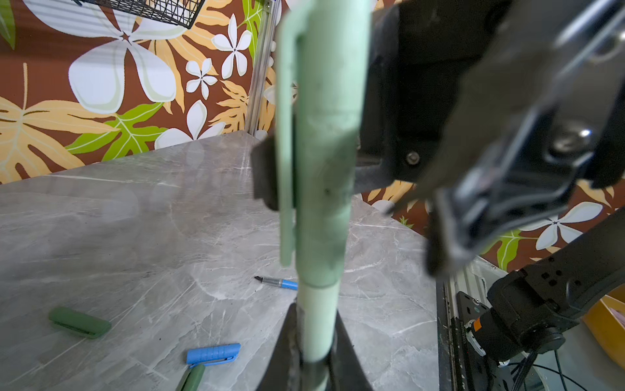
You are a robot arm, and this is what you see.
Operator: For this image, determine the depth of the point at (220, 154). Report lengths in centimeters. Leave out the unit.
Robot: 60.8
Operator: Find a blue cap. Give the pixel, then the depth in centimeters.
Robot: (213, 354), 25.5 centimeters
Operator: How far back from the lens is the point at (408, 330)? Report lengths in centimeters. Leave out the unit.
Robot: 37.6
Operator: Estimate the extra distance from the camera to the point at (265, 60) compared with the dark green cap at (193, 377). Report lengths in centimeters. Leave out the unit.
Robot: 46.0
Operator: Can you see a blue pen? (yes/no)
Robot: Yes.
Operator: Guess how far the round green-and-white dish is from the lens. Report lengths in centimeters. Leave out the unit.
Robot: Not in frame.
